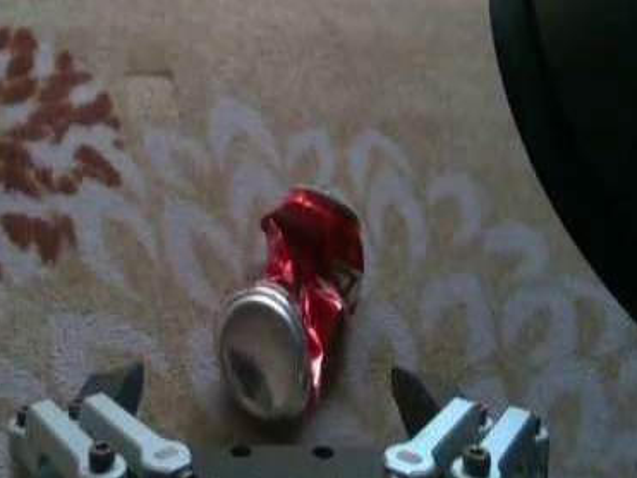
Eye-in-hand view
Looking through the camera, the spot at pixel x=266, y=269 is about 0.329 m away.
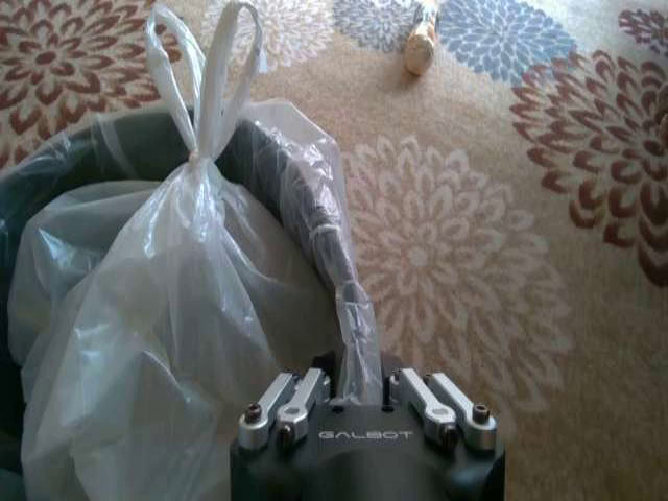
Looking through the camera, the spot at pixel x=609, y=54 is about 0.841 m away.
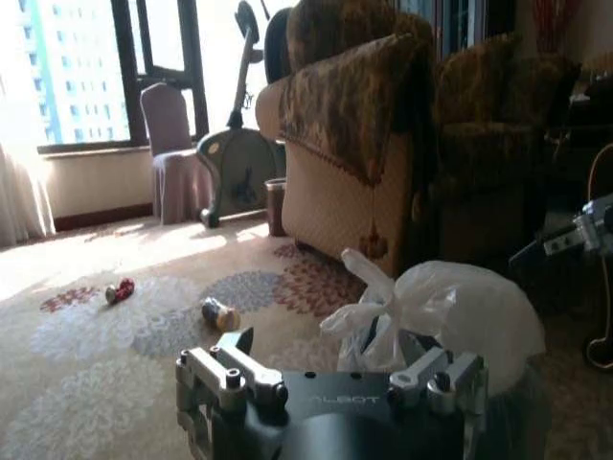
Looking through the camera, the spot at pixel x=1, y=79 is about 2.263 m away.
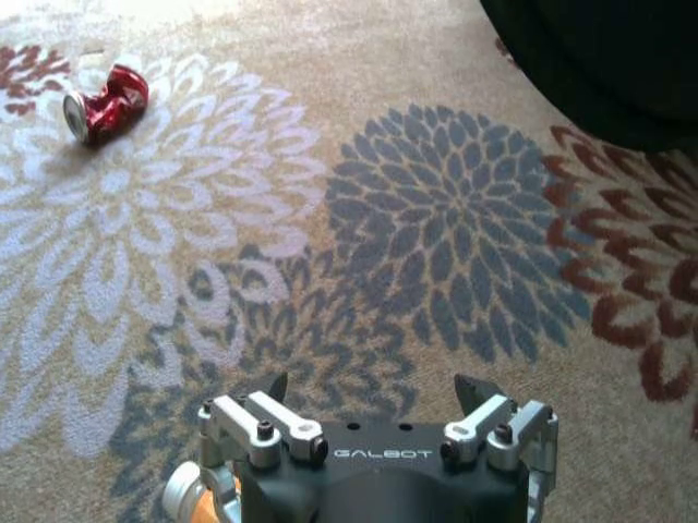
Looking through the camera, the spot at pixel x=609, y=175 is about 0.523 m away.
